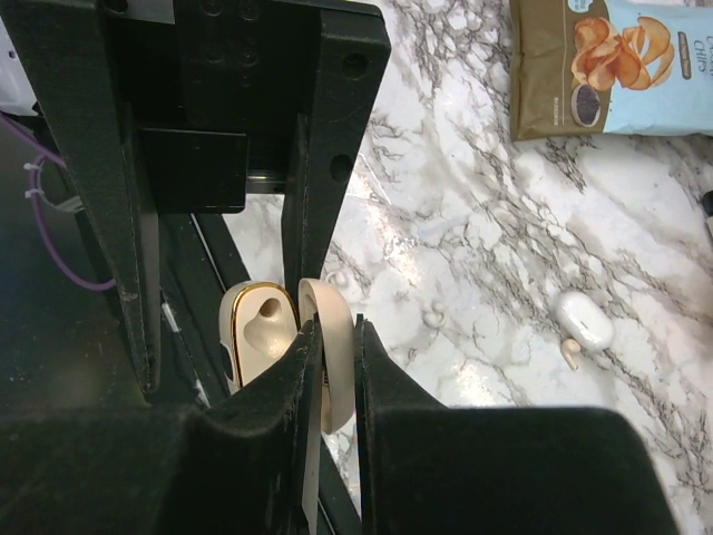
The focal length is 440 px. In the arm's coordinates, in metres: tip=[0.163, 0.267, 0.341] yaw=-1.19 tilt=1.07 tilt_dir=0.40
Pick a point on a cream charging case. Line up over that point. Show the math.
Cream charging case: pixel (320, 298)
Going straight down, the gripper lands at: (341, 327)
Error right in the picture ≈ -0.006 m
Error up in the picture ≈ 0.009 m
Picture right, in the arm's axes = (cos(yaw), sin(yaw)) = (cos(-1.19), sin(-1.19)) = (0.372, -0.928)
Picture up, in the arm's axes = (-sin(yaw), cos(yaw)) = (0.928, 0.372)
Move = error right · picture right + error up · picture up = -0.006 · (0.372, -0.928) + 0.009 · (0.928, 0.372) = (0.006, 0.009) m
Target = tip + move = (0.163, 0.267) + (0.006, 0.009) = (0.169, 0.276) m
Distance to move = √(0.006² + 0.009²) = 0.011 m
Already lined up (within 0.02 m)? 0.011 < 0.02, so yes
